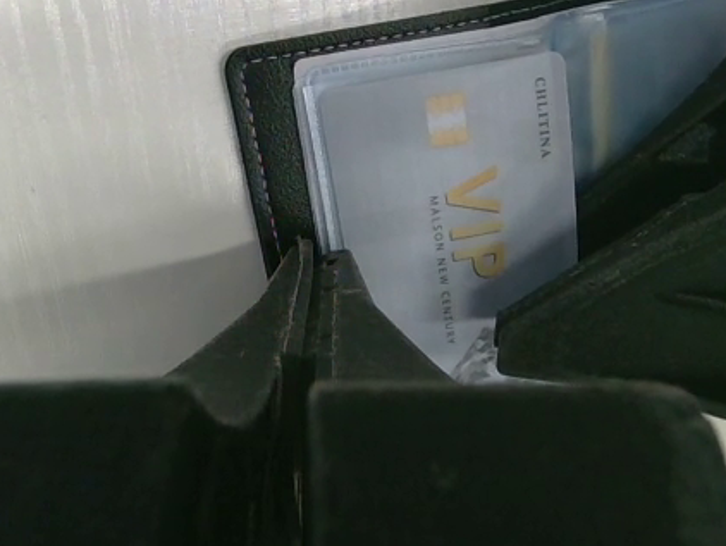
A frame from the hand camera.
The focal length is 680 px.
end effector tip to the card holder at column 262, row 68 distance: 4.5 cm
left or right the pale silver-grey credit card at column 446, row 190: right
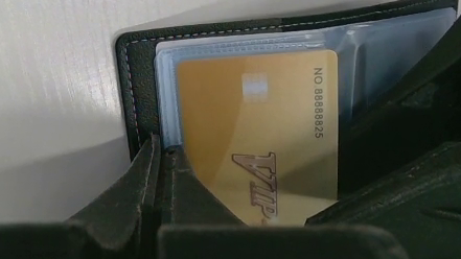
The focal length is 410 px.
end effector tip to the tan-gold credit card at column 259, row 113 distance: 3.6 cm
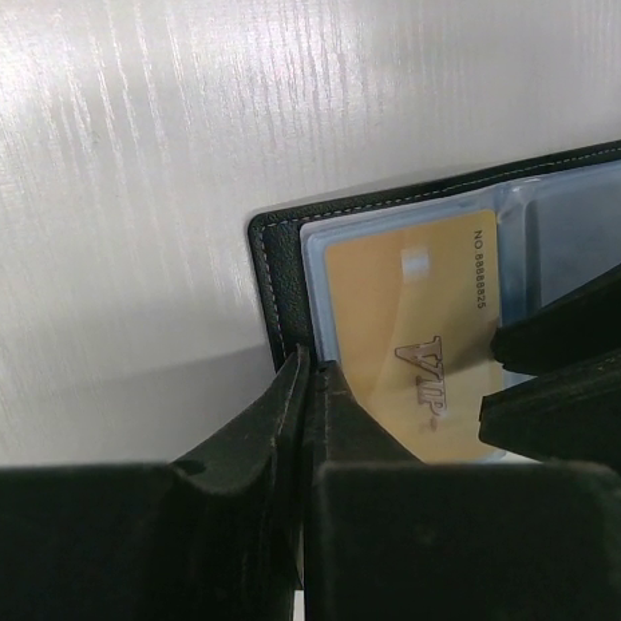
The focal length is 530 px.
end effector tip to the card holder at column 578, row 209 distance: 10.1 cm
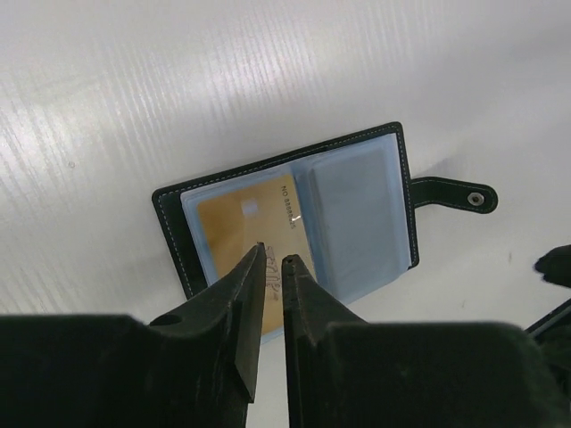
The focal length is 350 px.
end effector tip to the wallet at column 334, row 202 distance: 7.1 cm
